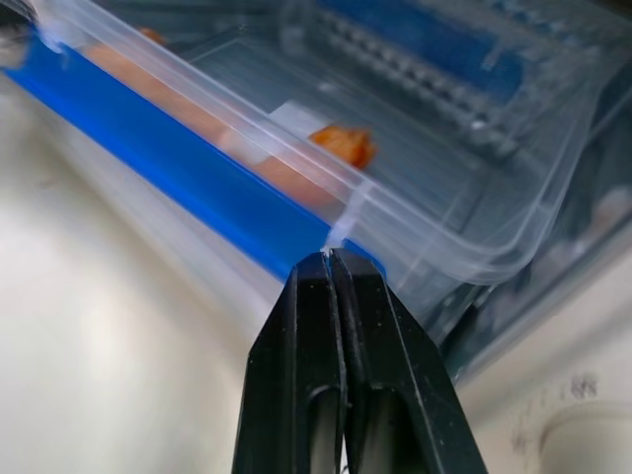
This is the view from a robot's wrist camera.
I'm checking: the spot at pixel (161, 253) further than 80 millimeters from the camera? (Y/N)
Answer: Y.
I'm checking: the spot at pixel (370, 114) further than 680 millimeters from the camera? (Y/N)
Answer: N.
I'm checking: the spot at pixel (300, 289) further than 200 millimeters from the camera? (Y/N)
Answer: N.
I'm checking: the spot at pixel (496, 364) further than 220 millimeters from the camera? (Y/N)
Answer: N.
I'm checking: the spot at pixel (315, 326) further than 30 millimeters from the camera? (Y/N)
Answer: Y.
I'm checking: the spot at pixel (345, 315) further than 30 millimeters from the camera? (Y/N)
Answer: Y.
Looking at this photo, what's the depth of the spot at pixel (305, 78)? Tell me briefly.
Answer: Estimated at 294 millimeters.
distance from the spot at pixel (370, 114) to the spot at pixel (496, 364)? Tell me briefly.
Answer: Somewhere around 212 millimeters.
